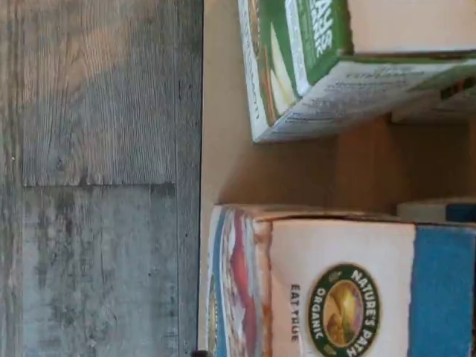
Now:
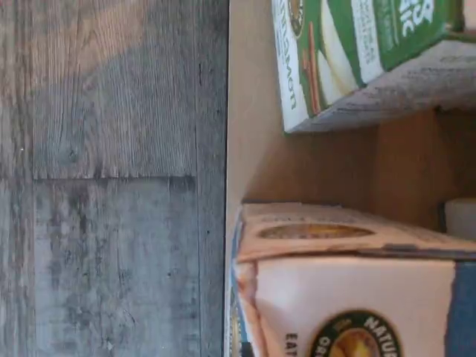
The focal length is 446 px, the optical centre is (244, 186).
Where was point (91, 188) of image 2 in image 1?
[76, 194]
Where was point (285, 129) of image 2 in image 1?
[253, 139]
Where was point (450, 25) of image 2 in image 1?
[342, 50]
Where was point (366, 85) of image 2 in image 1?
[301, 97]
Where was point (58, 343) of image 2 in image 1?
[43, 341]
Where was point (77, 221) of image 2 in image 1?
[63, 225]
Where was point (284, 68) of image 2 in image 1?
[250, 83]
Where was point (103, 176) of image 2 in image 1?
[89, 183]
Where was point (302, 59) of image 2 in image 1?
[260, 76]
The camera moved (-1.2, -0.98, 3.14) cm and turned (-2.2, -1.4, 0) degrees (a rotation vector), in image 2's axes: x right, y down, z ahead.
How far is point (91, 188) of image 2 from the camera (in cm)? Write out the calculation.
Same point in image 1: (76, 194)
Lens distortion: small
Corrected for the turn = (76, 194) rotated by (2.2, 1.4, 0) degrees = (88, 177)
Disparity in y = 177 − 188 = -11 px
Pixels from centre = 177 − 186 = -9 px
Depth = (focal length × move down − pixels from centre × move ahead) ÷ disparity = (446 × (-0.98) − (-9) × 3.14) ÷ (-11) = (-437.08 − (-28.26)) ÷ (-11) = -408.82 ÷ (-11) = 37.2 cm
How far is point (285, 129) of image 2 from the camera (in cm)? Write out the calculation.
Same point in image 1: (253, 139)
Lens distortion: small
Corrected for the turn = (253, 139) rotated by (2.2, 1.4, 0) degrees = (264, 122)
Disparity in x = 264 − 285 = -21 px
Pixels from centre = 264 − 244 = 20 px
Depth = (focal length × move right − pixels from centre × move ahead) ÷ disparity = (446 × (-1.2) − 20 × 3.14) ÷ (-21) = (-535.2 − 62.8) ÷ (-21) = -598 ÷ (-21) = 28.5 cm
